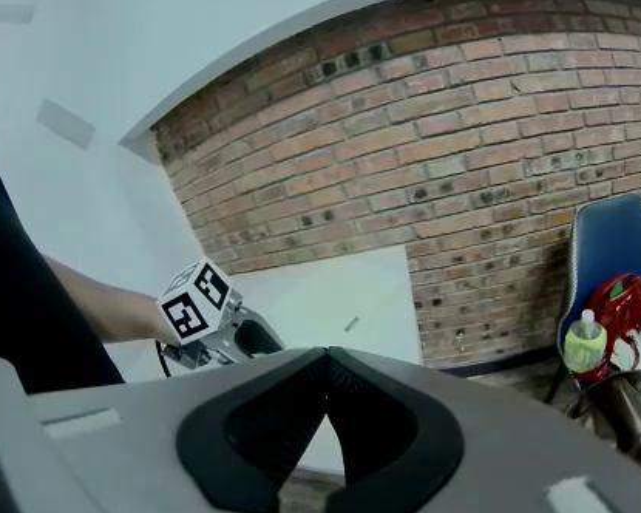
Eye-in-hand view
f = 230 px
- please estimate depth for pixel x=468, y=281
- Its depth is about 72.2 cm.
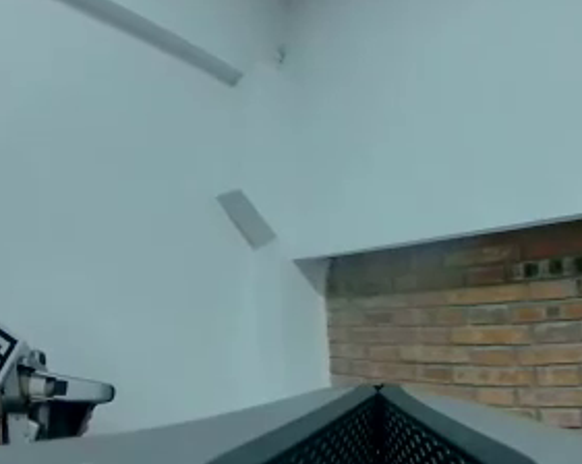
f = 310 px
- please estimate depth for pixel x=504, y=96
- Its depth is about 63.4 cm.
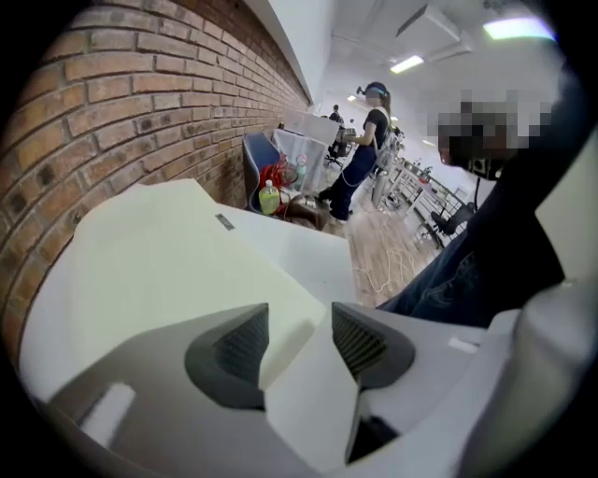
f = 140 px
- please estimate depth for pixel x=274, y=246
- Its depth is about 24.3 cm.
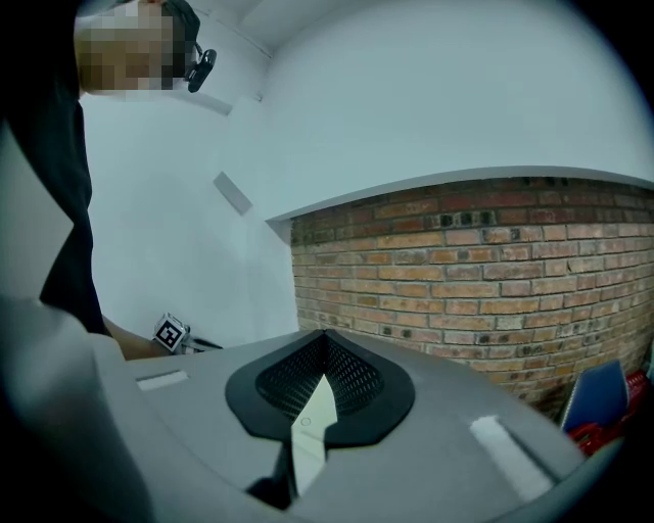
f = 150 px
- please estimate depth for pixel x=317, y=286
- Its depth is about 75.6 cm.
